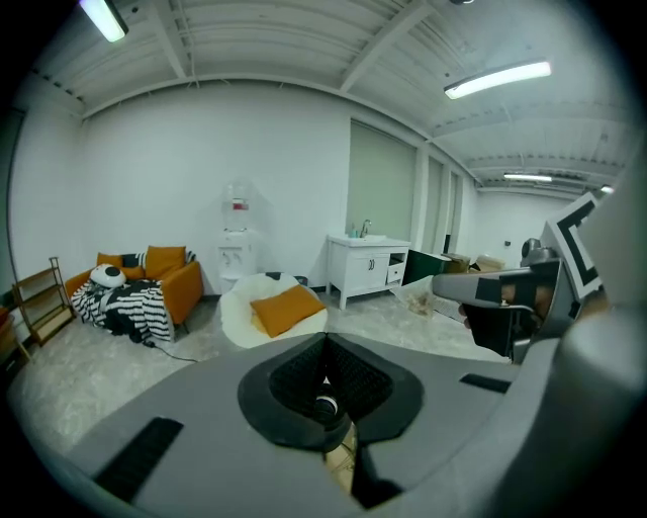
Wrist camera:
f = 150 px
(1) how far away is the point at 371,309 from the camera in this shot
Solution: about 1.74 m
(2) how far away is the white cabinet at 366,268 from the camera in this shot
Solution: about 1.70 m
(3) how far away is the white round chair at 243,305 from the camera in this shot
Solution: about 1.11 m
(4) how far away is the point at 304,136 from the camera in this shot
Solution: about 1.54 m
(5) how far away is the point at 316,276 from the camera in this shot
Solution: about 2.03 m
(6) how far away is the point at 435,175 from the camera in this shot
Solution: about 2.67 m
